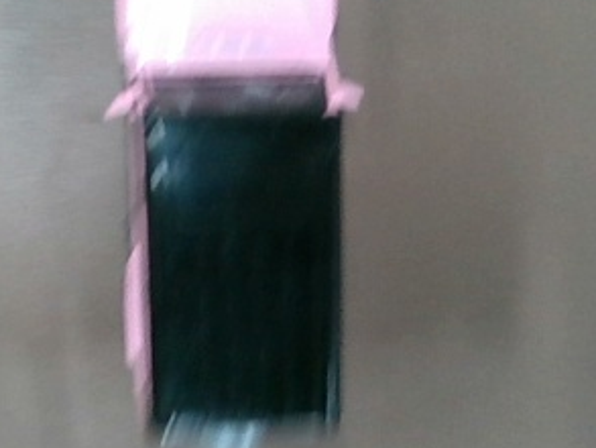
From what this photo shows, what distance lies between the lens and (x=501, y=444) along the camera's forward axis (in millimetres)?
231

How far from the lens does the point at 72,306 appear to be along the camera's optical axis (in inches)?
7.99

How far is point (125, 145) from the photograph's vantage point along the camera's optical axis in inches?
7.74

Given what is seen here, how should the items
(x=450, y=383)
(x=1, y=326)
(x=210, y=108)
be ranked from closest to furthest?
(x=210, y=108), (x=1, y=326), (x=450, y=383)

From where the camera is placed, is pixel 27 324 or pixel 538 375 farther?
pixel 538 375

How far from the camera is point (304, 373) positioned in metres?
0.152

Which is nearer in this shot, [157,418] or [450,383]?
[157,418]

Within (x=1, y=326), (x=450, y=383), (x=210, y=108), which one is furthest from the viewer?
(x=450, y=383)

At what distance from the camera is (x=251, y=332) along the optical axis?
149 mm

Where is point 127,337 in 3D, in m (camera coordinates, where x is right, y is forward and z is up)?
(-0.045, 0.207, -0.030)

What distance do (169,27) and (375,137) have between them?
0.076 metres

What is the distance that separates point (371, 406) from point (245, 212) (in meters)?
0.097

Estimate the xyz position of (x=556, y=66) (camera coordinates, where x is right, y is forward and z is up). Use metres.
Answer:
(0.067, 0.211, 0.042)

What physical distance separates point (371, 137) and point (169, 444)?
98 mm

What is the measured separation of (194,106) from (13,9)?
0.075 meters

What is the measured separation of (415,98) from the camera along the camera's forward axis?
0.679ft

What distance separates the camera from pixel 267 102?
0.144m

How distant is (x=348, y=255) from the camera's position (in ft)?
0.697

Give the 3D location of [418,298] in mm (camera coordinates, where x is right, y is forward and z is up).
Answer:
(32, 218, -20)

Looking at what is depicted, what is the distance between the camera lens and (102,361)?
207mm

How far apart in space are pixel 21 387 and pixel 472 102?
0.140 m

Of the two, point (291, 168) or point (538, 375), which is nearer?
point (291, 168)

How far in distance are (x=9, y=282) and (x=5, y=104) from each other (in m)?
0.046
